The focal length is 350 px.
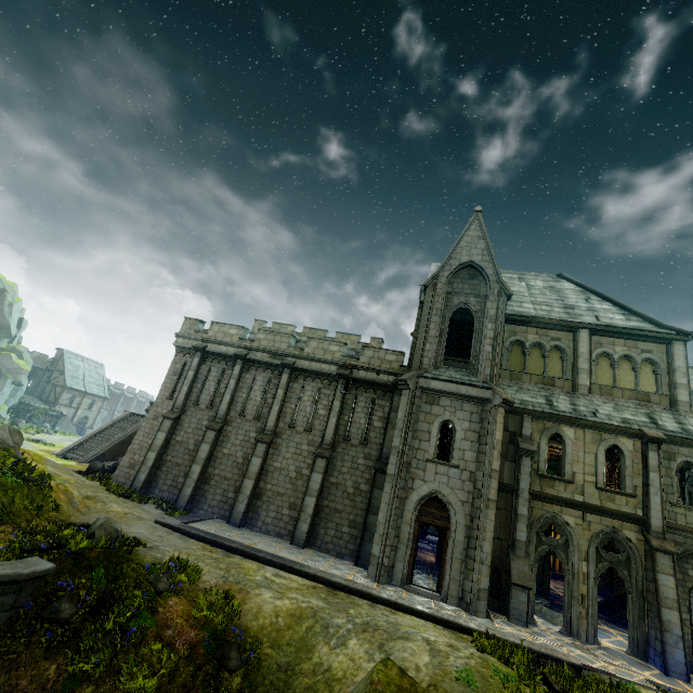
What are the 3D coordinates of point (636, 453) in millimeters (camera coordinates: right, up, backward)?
(12572, -4629, -15039)

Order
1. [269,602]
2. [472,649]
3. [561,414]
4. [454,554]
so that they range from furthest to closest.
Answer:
[561,414], [454,554], [269,602], [472,649]

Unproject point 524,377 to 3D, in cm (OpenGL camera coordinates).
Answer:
(945, -164, -1839)

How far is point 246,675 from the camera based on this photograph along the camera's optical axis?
330 inches

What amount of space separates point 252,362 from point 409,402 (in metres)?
10.3

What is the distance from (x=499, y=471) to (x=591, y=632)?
6.24 m

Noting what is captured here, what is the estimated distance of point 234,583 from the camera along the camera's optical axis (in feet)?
36.0

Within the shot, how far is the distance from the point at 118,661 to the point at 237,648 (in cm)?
264

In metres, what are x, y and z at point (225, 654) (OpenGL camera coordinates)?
(-2.97, -7.58, -8.53)

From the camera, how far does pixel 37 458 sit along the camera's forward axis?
16.5 metres

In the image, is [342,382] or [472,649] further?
[342,382]

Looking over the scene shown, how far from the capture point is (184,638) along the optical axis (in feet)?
28.5

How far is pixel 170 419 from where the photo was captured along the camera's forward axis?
20438mm

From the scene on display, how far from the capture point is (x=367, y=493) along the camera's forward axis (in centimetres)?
1744

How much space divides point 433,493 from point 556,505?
521 cm

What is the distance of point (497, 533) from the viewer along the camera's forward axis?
14.9m

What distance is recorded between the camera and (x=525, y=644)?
1104 centimetres

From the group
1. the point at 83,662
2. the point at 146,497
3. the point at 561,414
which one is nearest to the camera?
the point at 83,662

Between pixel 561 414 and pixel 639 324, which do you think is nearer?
pixel 561 414

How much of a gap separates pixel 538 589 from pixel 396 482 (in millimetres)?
9854

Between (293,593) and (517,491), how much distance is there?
10123 millimetres

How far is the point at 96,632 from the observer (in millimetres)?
8352

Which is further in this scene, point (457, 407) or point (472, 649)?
point (457, 407)
